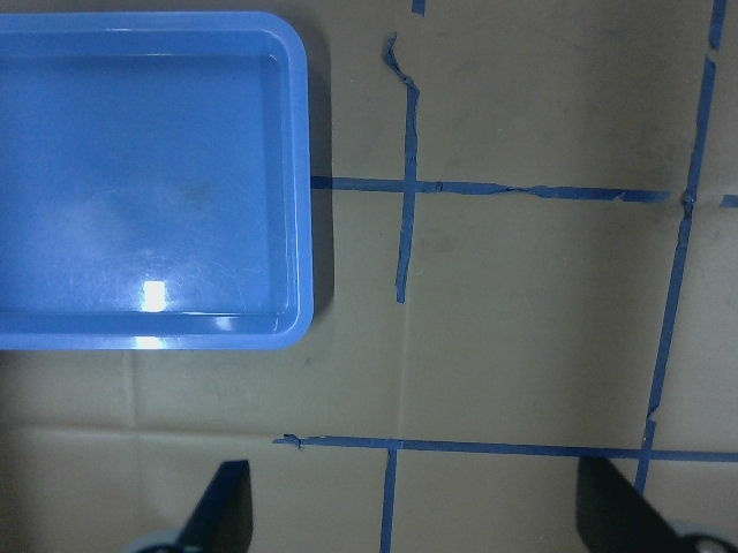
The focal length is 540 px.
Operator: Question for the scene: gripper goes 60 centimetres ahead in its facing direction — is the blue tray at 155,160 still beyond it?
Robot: No.
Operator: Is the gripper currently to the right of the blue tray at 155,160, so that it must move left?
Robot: Yes.
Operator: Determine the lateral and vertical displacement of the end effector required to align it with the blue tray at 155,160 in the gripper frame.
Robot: Left 19.4 centimetres, then up 12.2 centimetres.
